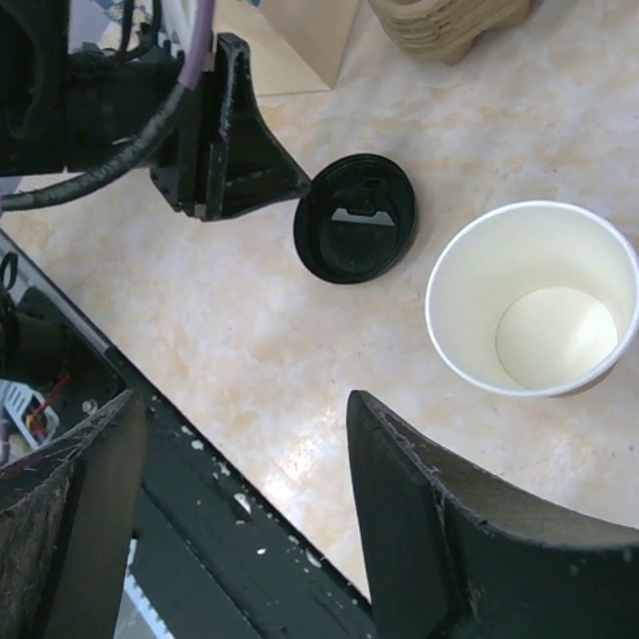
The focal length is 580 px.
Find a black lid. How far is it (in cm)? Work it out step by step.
Position in the image: (357, 212)
Edge pixels: (355, 155), (355, 282)
Size in pixels = 282 - 155 = 127 px
True size ≈ 8.9 cm
Distance from the camera = focal length × true size / size in pixels = 580 × 8.9 / 127 = 40.6 cm
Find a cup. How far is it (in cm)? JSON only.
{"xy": [537, 280], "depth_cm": 32.2}
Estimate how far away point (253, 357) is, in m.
0.437
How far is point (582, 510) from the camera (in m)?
0.294
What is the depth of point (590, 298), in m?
0.317
